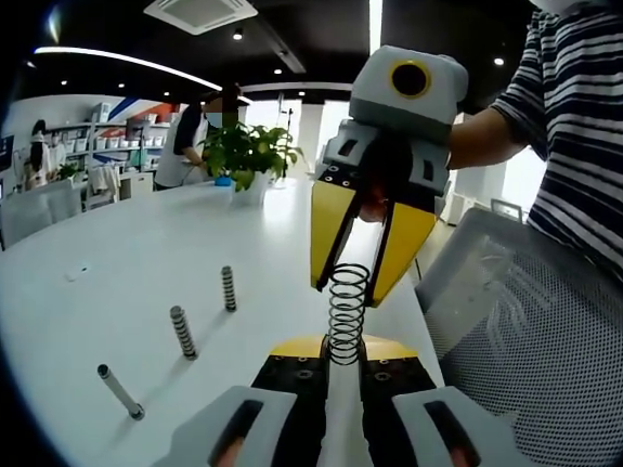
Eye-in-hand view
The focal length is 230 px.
Of the potted plant at 247,155 and the surface at 315,197, which is a longer way from the camera?
potted plant at 247,155

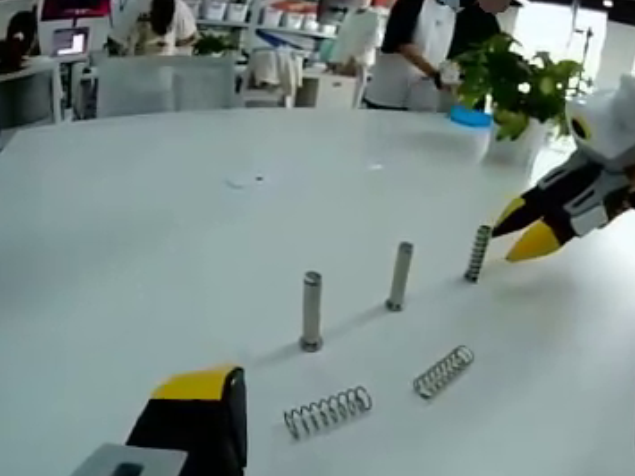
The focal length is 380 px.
Of the potted plant at 517,86 and the surface at 204,47, which is a longer way from the camera?
surface at 204,47

